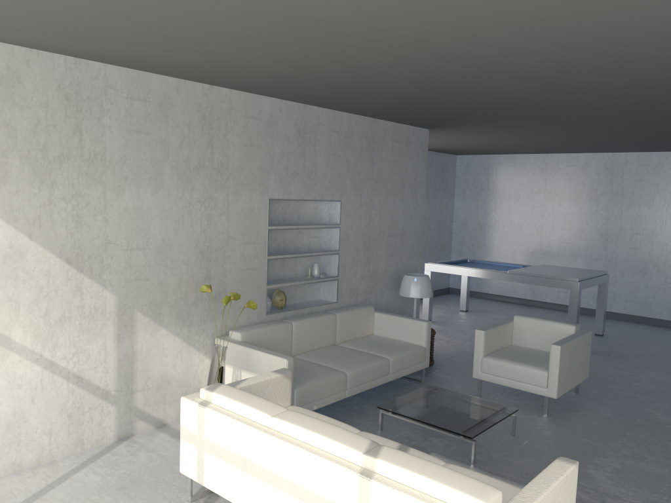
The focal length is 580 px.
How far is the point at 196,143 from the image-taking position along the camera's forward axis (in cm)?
424

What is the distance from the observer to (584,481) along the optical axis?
12.0ft

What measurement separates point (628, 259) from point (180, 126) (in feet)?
23.3

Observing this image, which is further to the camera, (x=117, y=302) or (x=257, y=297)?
(x=257, y=297)

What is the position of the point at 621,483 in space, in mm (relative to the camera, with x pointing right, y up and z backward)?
(1786, -1451, -3629)

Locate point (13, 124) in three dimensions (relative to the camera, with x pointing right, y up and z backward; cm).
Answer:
(-183, 72, -330)

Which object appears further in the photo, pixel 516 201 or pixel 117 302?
pixel 516 201

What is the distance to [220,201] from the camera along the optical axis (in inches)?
175

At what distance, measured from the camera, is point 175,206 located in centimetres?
416

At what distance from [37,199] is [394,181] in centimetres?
365

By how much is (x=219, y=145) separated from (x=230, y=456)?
238 centimetres

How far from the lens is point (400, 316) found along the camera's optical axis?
5.58 meters

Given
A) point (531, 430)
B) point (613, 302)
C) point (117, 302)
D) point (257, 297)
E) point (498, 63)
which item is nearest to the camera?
point (498, 63)

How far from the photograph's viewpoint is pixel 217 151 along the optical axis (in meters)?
4.39

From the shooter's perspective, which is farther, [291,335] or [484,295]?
[484,295]

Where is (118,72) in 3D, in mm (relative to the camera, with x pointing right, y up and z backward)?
(-1398, 1153, -3740)

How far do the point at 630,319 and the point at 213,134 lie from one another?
23.1ft

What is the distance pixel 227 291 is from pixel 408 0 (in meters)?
2.88

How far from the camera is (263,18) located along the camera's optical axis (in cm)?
259

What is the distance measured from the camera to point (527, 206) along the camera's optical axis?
9.56 m

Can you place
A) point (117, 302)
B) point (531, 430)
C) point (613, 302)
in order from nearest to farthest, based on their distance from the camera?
point (117, 302) < point (531, 430) < point (613, 302)

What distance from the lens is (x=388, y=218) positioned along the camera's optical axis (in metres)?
6.14

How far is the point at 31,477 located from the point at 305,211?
3.07 meters
